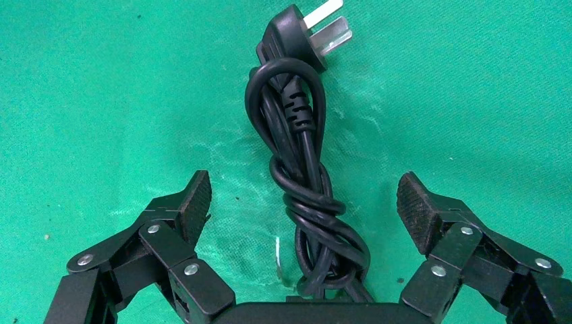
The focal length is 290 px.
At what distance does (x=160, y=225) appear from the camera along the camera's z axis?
106 millimetres

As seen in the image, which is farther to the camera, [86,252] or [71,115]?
[71,115]

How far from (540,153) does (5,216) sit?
0.320 m

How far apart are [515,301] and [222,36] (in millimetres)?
172

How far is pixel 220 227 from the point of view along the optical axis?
0.176 m

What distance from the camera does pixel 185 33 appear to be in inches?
6.39

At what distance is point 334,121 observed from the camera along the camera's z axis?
0.160 meters

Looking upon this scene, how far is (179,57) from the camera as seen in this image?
16.5 cm

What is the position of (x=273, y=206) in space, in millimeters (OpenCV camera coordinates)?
(-8, 24, 171)

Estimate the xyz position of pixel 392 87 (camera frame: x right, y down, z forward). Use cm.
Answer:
(5.6, -4.1, 15.5)

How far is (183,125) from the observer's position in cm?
16.9

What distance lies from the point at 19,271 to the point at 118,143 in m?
0.115

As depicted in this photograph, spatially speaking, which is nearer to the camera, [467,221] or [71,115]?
[467,221]

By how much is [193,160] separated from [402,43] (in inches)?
5.16

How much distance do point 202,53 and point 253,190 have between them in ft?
0.268

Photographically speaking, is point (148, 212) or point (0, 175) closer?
point (148, 212)

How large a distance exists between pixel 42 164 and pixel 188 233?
13.0 centimetres

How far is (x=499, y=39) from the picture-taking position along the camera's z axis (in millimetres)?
147

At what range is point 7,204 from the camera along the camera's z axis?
188mm

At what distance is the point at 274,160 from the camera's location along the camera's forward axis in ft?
0.468

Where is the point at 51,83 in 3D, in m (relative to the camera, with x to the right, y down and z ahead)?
(-0.141, -0.049, 0.174)
